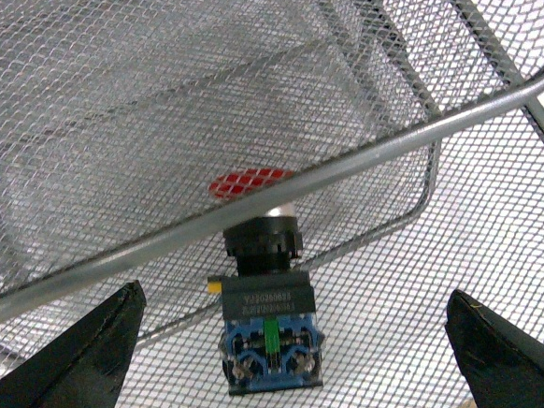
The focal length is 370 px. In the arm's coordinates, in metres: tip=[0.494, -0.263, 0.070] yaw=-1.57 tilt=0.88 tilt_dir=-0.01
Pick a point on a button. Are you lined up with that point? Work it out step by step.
Button: at (270, 328)
Going straight down, the gripper lands at: (278, 299)
Gap right in the picture ≈ -0.002 m
Gap up in the picture ≈ -0.009 m
Picture right, in the arm's axes = (cos(yaw), sin(yaw)) = (cos(-1.57), sin(-1.57)) = (0.001, -1.000)
Picture up, in the arm's axes = (-sin(yaw), cos(yaw)) = (1.000, 0.001)
Move = gap right × picture right + gap up × picture up = -0.002 × (0.001, -1.000) + (-0.009) × (1.000, 0.001) = (-0.009, 0.002) m
Target = tip + move = (0.494, -0.263) + (-0.009, 0.002) = (0.485, -0.261) m
Distance to move = √((-0.009)² + 0.002²) = 0.009 m
Lined up (within 0.02 m)? 0.009 < 0.02, so yes
